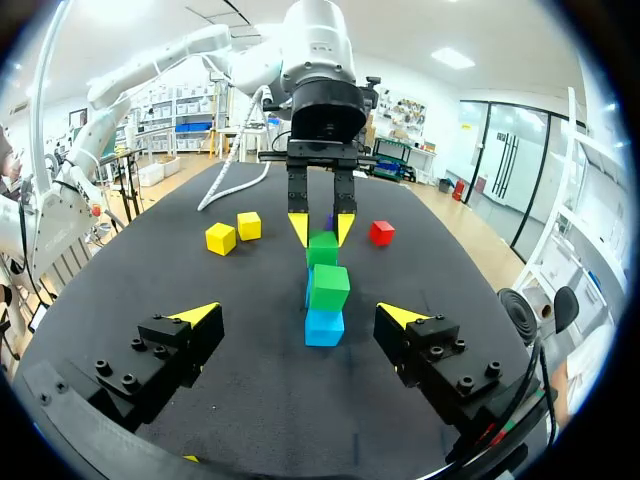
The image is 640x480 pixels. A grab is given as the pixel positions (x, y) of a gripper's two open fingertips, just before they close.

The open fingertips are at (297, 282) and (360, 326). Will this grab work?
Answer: Yes

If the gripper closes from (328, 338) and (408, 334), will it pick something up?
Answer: No

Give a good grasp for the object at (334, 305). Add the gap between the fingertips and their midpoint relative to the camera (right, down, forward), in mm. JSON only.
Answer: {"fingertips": [[297, 305], [353, 309]], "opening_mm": 52, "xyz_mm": [18, 69, 184]}

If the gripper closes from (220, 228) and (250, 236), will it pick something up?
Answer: No

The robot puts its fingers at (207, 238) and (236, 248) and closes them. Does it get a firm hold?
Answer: Yes

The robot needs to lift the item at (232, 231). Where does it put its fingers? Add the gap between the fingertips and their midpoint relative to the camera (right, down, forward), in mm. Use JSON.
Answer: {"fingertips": [[195, 240], [244, 252]], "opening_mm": 78, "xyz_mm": [-120, 19, 273]}

